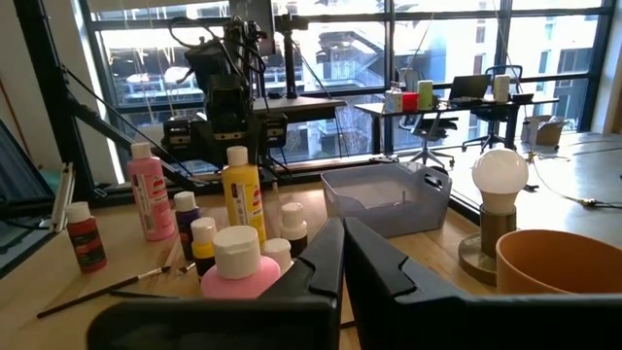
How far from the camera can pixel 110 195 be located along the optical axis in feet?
2.331

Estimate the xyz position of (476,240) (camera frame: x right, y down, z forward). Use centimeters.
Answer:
(21.8, 8.8, 43.4)

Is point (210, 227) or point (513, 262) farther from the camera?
point (210, 227)

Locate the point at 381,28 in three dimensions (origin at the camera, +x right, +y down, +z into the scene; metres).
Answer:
(0.688, -1.622, 3.446)

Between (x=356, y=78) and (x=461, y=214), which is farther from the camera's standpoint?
(x=356, y=78)

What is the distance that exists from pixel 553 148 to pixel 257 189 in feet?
14.258

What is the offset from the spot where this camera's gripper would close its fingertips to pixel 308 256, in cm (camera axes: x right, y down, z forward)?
(-1.3, 0.0, -3.4)

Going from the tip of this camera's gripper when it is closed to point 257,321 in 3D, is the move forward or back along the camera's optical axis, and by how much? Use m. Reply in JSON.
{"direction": "back", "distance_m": 0.074}

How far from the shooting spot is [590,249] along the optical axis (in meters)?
0.232

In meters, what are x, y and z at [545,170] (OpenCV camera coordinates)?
(2.361, -0.065, 3.259)

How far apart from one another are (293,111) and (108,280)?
35.00 inches

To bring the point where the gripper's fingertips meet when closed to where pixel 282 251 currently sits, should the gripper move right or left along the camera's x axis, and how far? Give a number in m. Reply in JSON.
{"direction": "left", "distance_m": 0.044}

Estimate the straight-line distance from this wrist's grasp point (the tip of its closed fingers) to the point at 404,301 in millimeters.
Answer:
53

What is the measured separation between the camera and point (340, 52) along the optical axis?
3454 millimetres

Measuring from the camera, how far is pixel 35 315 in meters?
0.372

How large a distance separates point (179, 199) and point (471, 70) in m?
4.014

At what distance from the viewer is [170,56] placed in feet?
10.902

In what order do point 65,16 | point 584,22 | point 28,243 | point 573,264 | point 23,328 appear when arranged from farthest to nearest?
point 584,22 > point 65,16 > point 28,243 > point 23,328 > point 573,264

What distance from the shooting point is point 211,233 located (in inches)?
14.54

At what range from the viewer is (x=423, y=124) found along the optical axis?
3.386 metres

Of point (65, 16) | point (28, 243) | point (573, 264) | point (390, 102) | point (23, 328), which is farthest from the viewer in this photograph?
point (65, 16)

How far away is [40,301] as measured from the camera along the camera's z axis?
39.5 cm

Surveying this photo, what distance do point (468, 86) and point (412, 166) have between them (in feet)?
8.596

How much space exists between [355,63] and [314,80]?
1.616 ft

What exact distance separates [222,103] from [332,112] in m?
0.825

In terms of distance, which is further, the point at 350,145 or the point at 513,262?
the point at 350,145

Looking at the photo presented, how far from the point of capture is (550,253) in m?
0.250
